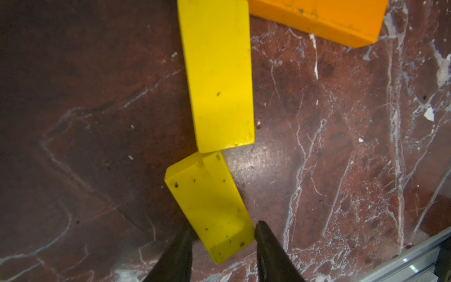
<question>Please give the three-axis offset from the jaws to the flat yellow stem-end block. (in cm) No need to be exact. Digits only. Use signs: + is right and up and forward.</question>
<answer>-1, 2, 0</answer>
